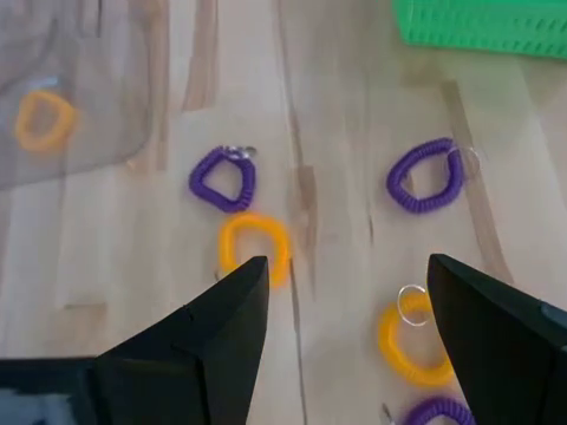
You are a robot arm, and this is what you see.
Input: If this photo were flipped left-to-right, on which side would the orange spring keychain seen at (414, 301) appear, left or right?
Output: left
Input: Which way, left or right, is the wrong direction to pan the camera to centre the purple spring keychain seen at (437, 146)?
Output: left
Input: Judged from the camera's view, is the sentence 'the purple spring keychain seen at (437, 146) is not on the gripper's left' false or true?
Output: true
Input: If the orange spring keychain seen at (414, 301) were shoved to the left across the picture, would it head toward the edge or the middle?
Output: the middle
